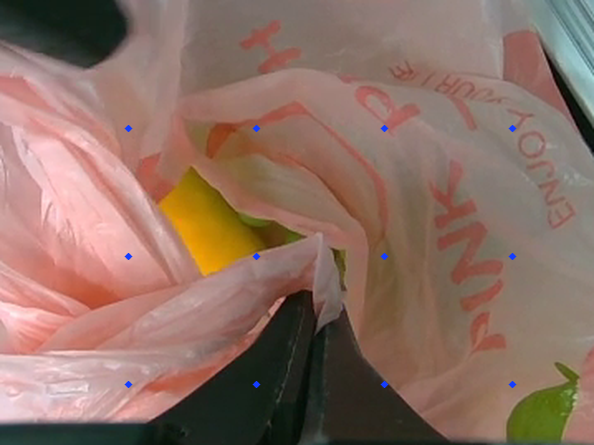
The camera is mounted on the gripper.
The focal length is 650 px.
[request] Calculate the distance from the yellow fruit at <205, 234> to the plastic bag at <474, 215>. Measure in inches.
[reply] Approximately 3.7 in.
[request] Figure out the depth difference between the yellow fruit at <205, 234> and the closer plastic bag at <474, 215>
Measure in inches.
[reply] Approximately 1.6 in.
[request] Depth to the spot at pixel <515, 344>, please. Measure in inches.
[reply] Approximately 7.4 in.
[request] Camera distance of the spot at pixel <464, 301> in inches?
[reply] Approximately 7.6 in.
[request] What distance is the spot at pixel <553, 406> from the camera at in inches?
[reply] Approximately 7.2 in.
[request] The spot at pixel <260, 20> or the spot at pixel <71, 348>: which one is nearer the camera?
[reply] The spot at pixel <71, 348>.
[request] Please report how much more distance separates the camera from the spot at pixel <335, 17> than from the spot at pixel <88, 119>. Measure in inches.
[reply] Approximately 3.2 in.
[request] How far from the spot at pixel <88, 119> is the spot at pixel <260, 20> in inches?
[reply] Approximately 4.1 in.
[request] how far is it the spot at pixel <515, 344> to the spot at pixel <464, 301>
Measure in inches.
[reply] Approximately 0.8 in.
